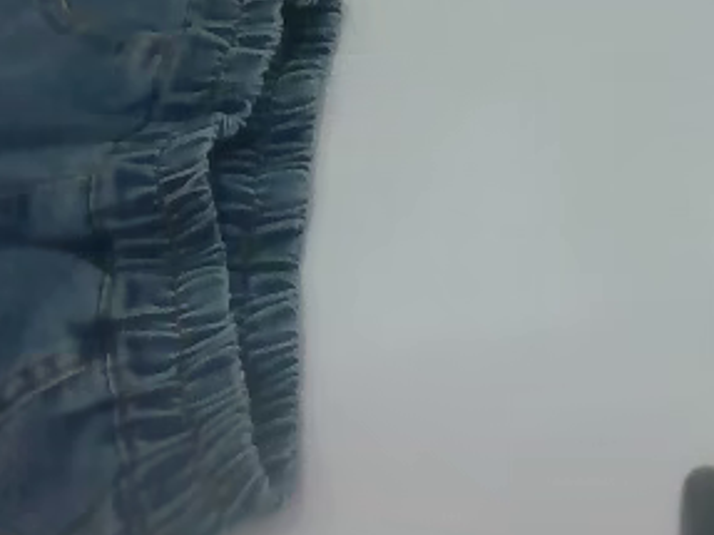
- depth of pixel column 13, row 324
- 53.4 centimetres
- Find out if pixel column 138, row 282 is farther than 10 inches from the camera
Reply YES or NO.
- YES
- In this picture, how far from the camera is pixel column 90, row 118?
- 57.7 centimetres
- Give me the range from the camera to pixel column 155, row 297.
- 52.9 centimetres
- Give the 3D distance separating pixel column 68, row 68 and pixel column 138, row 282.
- 10.6 centimetres
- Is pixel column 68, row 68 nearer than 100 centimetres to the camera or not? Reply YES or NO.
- YES
